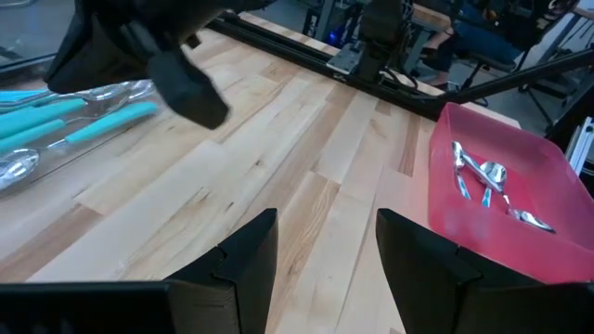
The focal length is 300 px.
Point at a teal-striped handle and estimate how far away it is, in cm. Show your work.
Pixel: (139, 109)
Endpoints: (66, 140), (154, 104)
Apparent size = √((154 − 66)² + (140 − 104)²) = 95 px
True size ≈ 10.5 cm
Depth = focal length × true size ÷ apparent size = 300 × 10.5 ÷ 95 = 33.2 cm
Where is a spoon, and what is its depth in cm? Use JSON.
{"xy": [494, 168], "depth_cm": 47.1}
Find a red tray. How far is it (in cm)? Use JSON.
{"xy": [545, 255], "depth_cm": 30.8}
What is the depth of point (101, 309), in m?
0.036
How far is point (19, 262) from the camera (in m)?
0.219
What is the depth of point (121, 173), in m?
0.302
